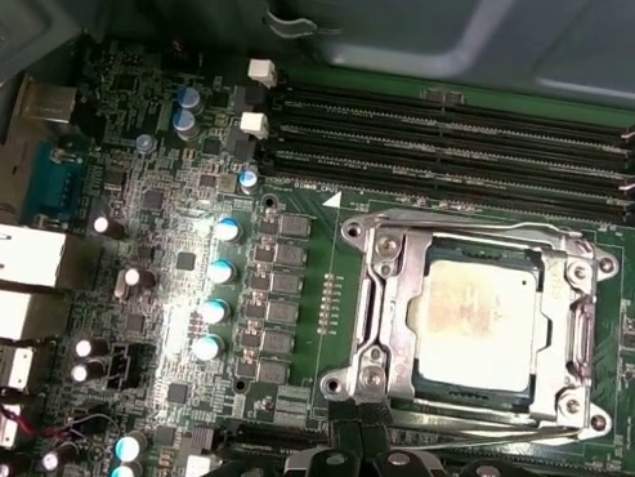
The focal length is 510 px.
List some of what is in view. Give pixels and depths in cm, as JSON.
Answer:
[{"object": "cpu cover", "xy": [567, 344], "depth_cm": 17.5}]

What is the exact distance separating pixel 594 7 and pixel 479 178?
67mm

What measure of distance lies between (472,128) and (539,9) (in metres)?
0.052

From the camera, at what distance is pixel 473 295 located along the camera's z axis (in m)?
0.177

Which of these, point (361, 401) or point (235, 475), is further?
point (361, 401)

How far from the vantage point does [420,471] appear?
0.108m

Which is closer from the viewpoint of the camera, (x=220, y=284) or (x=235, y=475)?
(x=235, y=475)

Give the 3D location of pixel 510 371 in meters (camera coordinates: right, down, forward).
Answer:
(0.066, 0.046, 0.173)

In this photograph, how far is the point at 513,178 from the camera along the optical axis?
0.188 m

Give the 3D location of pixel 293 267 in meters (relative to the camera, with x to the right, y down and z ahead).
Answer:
(-0.009, 0.010, 0.184)

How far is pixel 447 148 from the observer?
191mm

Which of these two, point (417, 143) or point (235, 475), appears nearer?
point (235, 475)

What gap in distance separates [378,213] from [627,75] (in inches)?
3.96

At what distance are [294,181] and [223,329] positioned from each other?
60mm

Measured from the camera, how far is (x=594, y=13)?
0.476ft

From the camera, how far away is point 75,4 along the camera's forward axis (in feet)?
0.469

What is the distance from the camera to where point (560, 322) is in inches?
6.93

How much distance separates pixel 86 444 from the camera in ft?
0.579
